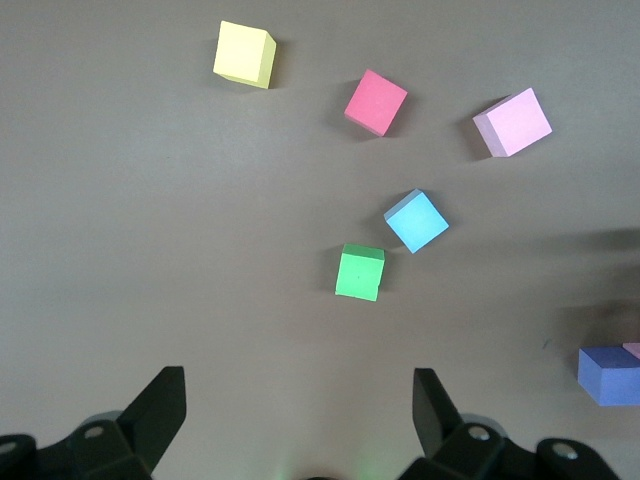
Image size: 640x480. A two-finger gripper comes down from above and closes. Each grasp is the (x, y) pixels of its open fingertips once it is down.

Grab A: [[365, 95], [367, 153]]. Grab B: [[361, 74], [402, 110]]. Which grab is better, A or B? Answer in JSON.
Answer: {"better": "B", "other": "finger_hits_object"}

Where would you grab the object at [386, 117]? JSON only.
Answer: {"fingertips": [[349, 90], [400, 120]]}

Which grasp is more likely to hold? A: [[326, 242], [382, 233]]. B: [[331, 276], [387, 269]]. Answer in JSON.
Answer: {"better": "B", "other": "slips"}

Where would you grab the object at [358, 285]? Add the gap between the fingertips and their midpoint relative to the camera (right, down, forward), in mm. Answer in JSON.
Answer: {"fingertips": [[333, 265], [385, 275]], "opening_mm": 78, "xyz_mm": [53, 38, 570]}

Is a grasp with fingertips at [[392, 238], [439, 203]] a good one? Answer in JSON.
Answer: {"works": true}

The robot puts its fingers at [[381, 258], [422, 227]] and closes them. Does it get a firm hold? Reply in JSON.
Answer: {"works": false, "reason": "finger_hits_object"}

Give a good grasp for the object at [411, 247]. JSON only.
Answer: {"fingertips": [[391, 237], [437, 201]]}

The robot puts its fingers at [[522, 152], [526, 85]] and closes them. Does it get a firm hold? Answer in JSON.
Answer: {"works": true}

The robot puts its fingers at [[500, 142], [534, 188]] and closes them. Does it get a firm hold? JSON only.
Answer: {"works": false, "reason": "finger_hits_object"}

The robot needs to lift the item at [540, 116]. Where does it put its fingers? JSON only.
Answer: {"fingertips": [[498, 95], [538, 143]]}

